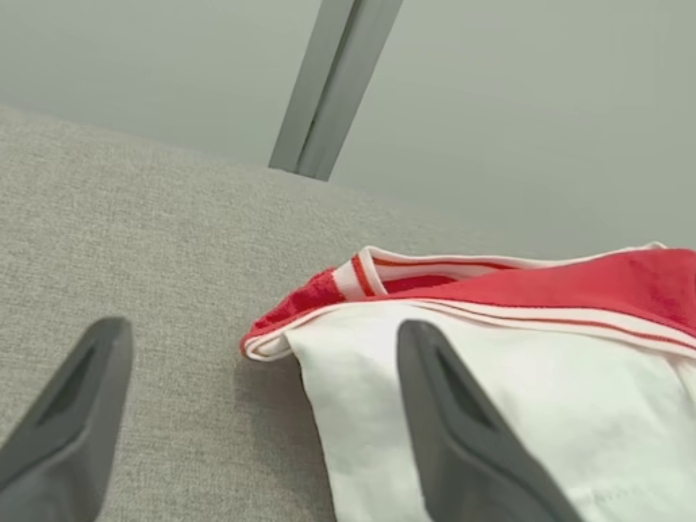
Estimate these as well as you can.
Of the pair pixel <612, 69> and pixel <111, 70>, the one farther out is pixel <612, 69>.
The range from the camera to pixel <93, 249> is 28.0 centimeters.
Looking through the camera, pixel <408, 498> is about 19.3 centimeters away.
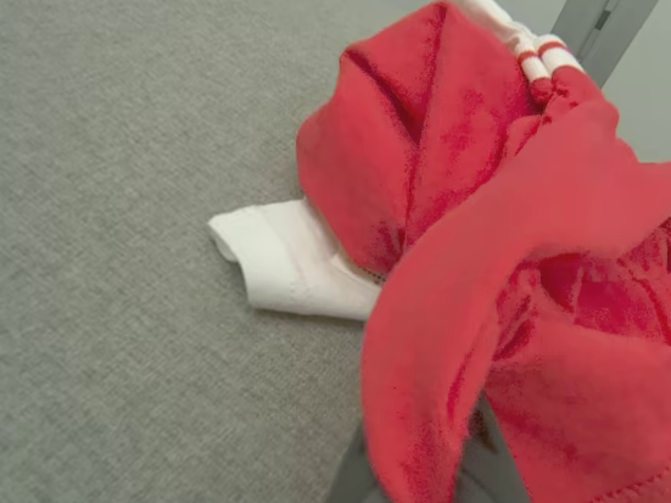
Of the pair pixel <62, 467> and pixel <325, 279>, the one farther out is pixel <325, 279>.
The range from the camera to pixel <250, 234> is 18.4 centimeters.
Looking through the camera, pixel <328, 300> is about 17.7 centimeters away.
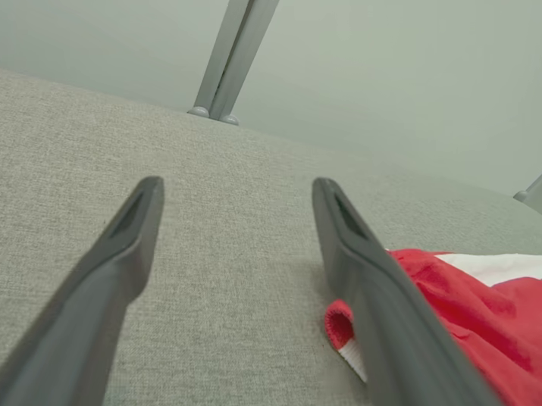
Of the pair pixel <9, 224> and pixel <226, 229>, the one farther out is pixel <226, 229>.
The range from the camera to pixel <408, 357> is 6.8 centimeters.
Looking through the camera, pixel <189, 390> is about 17.2 centimeters away.
